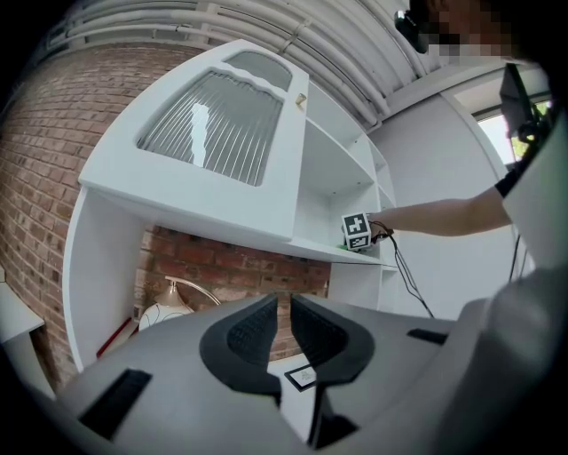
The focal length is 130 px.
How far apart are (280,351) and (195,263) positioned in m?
0.531

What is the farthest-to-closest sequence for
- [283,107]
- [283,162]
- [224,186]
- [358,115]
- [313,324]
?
[358,115] > [283,107] > [283,162] > [224,186] > [313,324]

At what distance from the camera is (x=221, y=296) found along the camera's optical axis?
40.8cm

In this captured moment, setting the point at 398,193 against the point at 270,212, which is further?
the point at 398,193

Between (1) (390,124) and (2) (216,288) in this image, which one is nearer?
(2) (216,288)

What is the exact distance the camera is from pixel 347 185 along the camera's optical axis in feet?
1.766

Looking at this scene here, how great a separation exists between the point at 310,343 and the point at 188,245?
442 millimetres

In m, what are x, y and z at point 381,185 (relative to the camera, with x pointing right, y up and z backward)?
(0.612, 0.268, -0.714)

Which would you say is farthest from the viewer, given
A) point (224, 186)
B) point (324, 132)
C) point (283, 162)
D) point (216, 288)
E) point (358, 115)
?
point (358, 115)

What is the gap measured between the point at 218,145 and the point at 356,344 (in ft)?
0.779

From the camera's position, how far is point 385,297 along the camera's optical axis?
54.6 centimetres

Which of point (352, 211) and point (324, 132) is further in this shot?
point (352, 211)

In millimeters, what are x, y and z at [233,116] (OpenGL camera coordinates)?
(-83, 185, -178)

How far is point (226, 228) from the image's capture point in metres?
0.167

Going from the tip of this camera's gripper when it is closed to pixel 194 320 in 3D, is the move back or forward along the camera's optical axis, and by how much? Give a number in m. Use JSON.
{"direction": "back", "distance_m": 0.053}

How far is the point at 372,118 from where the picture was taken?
2.961ft

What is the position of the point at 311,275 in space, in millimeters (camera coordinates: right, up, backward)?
(138, -232, -629)

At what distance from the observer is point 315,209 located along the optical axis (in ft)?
1.973

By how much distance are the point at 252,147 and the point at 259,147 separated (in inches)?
0.51

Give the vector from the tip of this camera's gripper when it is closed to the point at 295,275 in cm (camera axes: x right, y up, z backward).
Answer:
(4.7, -16.3, -47.0)

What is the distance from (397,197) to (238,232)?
1256mm

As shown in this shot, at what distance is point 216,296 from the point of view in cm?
39.9

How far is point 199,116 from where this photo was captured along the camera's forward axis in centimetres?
14.8

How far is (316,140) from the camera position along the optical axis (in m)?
0.354

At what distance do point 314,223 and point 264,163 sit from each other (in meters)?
0.435

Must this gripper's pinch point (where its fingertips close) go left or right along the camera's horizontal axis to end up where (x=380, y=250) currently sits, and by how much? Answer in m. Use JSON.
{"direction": "right", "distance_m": 0.338}

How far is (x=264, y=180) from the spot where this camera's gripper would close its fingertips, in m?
0.144
